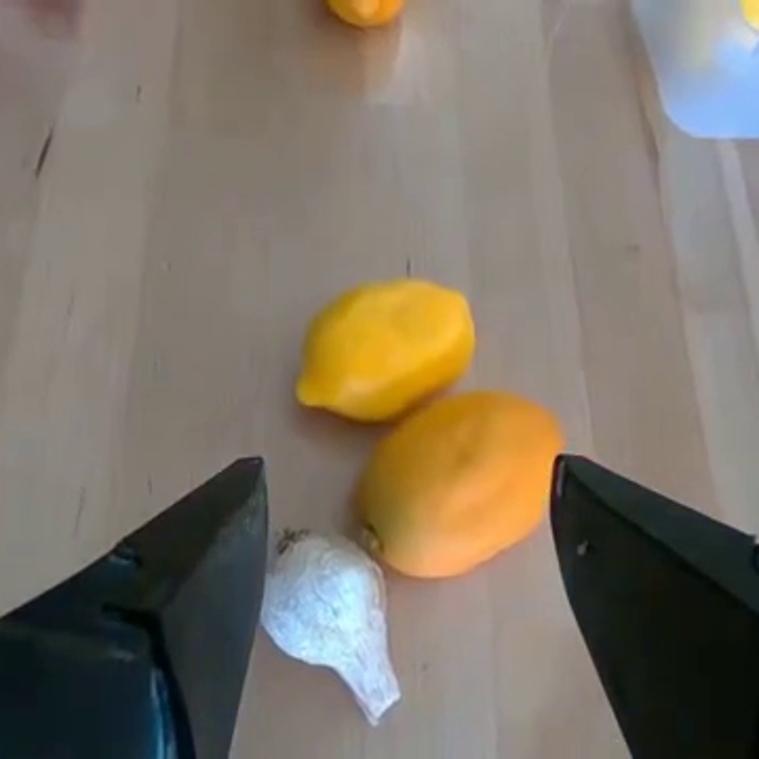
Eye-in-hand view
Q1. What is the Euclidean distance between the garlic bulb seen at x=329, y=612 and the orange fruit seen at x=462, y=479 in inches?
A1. 2.3

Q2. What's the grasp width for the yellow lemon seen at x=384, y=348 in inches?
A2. 2.4

